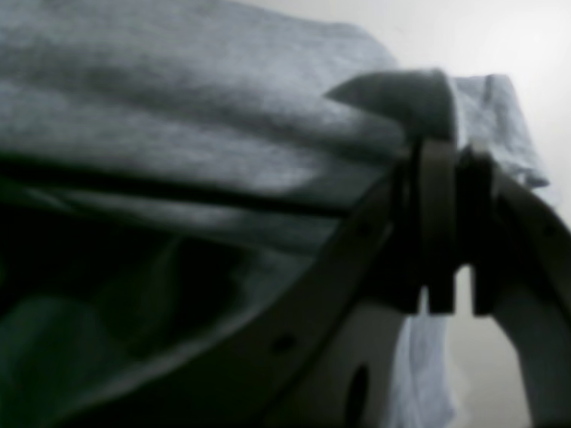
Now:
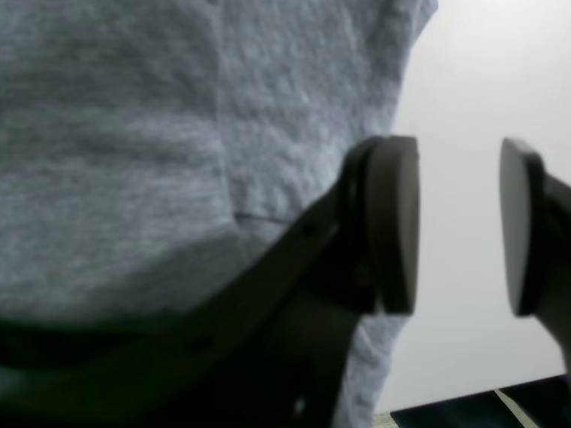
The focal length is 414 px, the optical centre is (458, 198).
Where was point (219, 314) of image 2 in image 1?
on the gripper
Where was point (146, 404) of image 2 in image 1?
on the gripper
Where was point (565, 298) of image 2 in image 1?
on the gripper
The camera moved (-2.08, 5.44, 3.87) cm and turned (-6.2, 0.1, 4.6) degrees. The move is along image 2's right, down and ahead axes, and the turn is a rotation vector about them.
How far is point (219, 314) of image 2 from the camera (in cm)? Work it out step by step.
In image 1: it moves with the camera, so can't triangulate
Depth ≈ 6.1 cm
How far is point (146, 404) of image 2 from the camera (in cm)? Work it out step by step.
In image 1: it moves with the camera, so can't triangulate
Depth ≈ 4.4 cm
